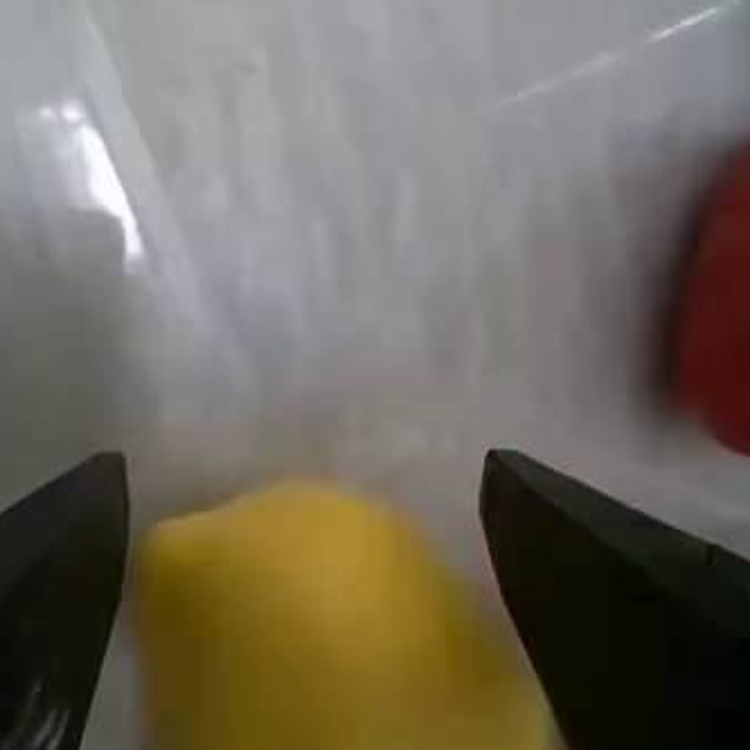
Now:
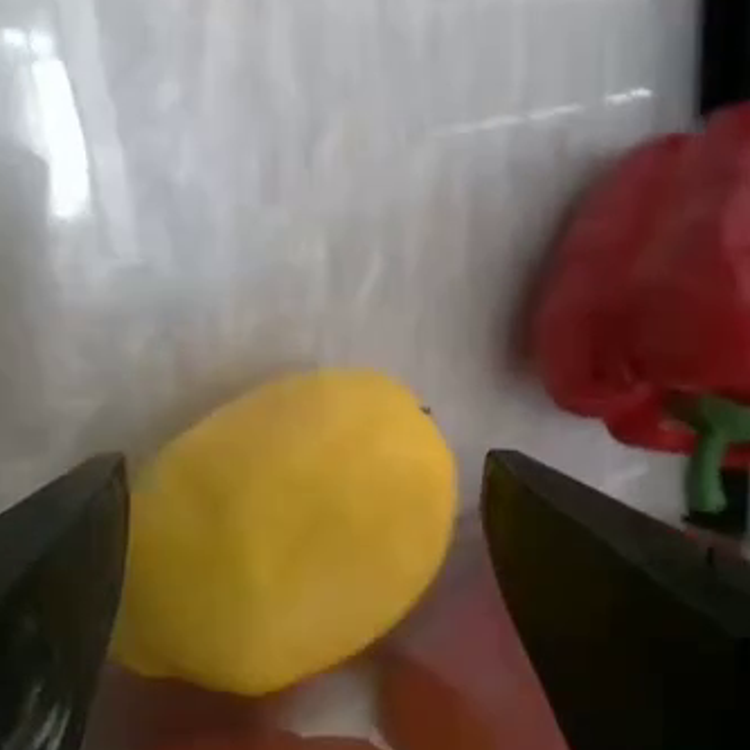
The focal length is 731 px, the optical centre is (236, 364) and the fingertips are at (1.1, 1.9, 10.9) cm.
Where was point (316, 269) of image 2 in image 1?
[414, 345]
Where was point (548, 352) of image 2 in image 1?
[707, 384]
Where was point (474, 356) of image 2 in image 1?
[614, 400]
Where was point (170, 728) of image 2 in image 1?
out of view
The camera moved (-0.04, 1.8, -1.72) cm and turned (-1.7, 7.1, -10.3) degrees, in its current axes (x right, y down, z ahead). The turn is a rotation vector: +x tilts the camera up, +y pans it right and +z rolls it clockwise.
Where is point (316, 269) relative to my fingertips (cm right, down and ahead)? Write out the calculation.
Same point in image 1: (414, 345)
Lens distortion: small
With the camera's turn undone = (414, 345) rotated by (1.7, -7.1, 10.3) degrees = (323, 347)
Shift in y = 347 - 269 = 78 px
Pixels from centre = 347 - 364 = -17 px
Depth = (focal length * move down - pixels from centre * move ahead) / shift = (731 * 1.8 - (-17) * (-1.72)) / 78 = (1315.8 - 29.24) / 78 = 1286.56 / 78 = 16.5 cm
Right of the camera = (x - centre x) * depth / focal length = (316 - 236) * 16.5 / 731 = 1.8 cm
Down from the camera = (y - centre y) * depth / focal length = (269 - 364) * 16.5 / 731 = -2.1 cm
Offset = (right, down, depth) - fingertips = (1.8, -2.1, 16.5) - (1.1, 1.9, 10.9) = (0.7, -4.0, 5.6) cm
Between the fingers? no
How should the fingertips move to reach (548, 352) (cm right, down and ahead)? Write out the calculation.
Same point in image 1: (707, 384)
Lens distortion: small
With the camera's turn undone = (707, 384) rotated by (1.7, -7.1, 10.3) degrees = (579, 432)
Shift in y = 432 - 352 = 80 px
Pixels from centre = 432 - 364 = 68 px
Depth = (focal length * move down - pixels from centre * move ahead) / shift = (731 * 1.8 - 68 * (-1.72)) / 80 = (1315.8 - (-116.96)) / 80 = 1432.76 / 80 = 17.9 cm
Right of the camera = (x - centre x) * depth / focal length = (548 - 236) * 17.9 / 731 = 7.6 cm
Down from the camera = (y - centre y) * depth / focal length = (352 - 364) * 17.9 / 731 = -0.3 cm
Offset = (right, down, depth) - fingertips = (7.6, -0.3, 17.9) - (1.1, 1.9, 10.9) = (6.5, -2.2, 7.0) cm
Between the fingers? no
